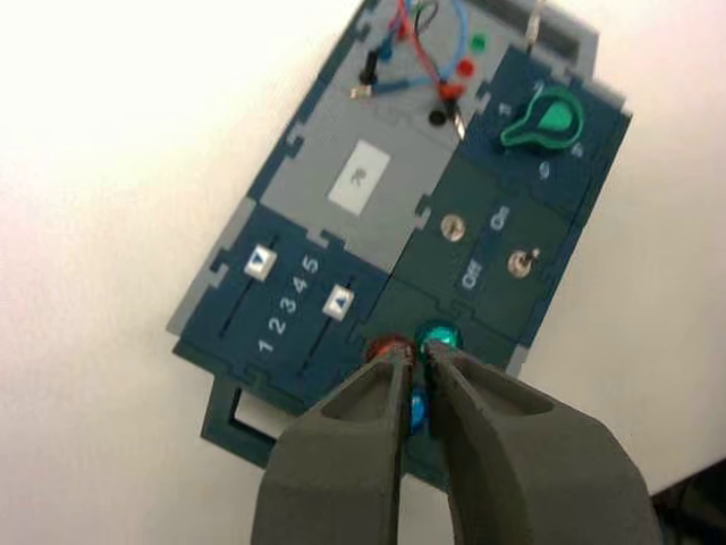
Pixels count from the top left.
From this vantage point, how far off is the box at [357, 243]? (in inches) Answer: 13.1 in
Which one is closer up, the spot at pixel [655, 342] or the bottom slider at [339, 303]? Answer: the bottom slider at [339, 303]
Camera-to-dark blue panel at [230, 312] range? (in inches) Answer: 12.5 in
The spot at pixel [389, 433] is how far from the camera? (in inches) Answer: 3.3 in
Give me the range from the camera to the spot at pixel [204, 24]. (in inches) Answer: 16.8 in
How far back from the lens is the spot at pixel [439, 217]? (in inches) Answer: 13.4 in
